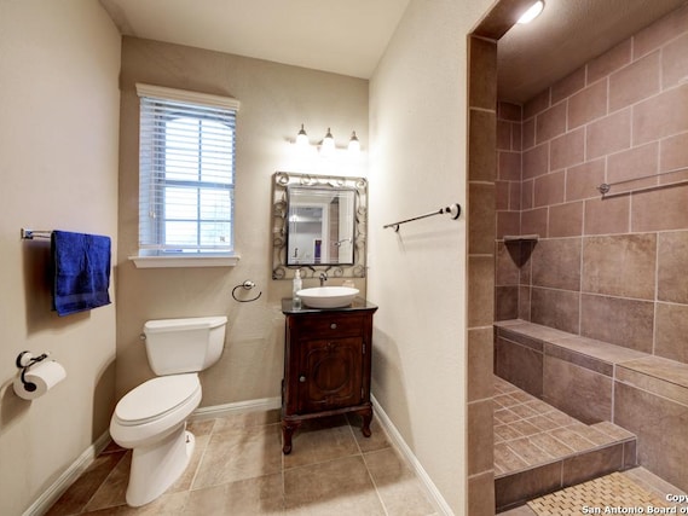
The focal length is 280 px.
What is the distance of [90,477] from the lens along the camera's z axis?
1.56m

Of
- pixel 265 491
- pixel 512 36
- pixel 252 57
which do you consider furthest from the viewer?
pixel 252 57

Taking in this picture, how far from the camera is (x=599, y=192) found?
6.44 ft

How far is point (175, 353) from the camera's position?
1.83 metres

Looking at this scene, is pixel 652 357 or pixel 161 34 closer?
pixel 652 357

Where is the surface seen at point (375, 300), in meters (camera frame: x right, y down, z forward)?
(0.25, 0.33, 2.15)

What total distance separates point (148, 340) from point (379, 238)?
63.8 inches

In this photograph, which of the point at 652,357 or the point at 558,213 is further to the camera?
the point at 558,213

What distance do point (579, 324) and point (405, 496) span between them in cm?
180

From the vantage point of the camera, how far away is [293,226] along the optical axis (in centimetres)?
214

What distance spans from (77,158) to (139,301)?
90cm

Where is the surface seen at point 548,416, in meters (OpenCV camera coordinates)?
(1.31, 1.01, 1.71)

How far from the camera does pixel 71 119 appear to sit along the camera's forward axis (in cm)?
153

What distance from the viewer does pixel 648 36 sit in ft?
5.43

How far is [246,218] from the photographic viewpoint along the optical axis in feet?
6.88

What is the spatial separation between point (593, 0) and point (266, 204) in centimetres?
229

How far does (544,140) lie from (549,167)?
0.83ft

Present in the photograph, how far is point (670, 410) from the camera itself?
4.27 ft

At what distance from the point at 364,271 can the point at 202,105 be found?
167 centimetres

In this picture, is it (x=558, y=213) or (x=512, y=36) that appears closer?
(x=512, y=36)

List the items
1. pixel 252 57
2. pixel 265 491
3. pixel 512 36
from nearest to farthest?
pixel 265 491, pixel 512 36, pixel 252 57

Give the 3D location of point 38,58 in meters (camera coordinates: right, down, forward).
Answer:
(-1.35, -0.88, 1.32)

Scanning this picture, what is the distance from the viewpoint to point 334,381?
5.74 ft
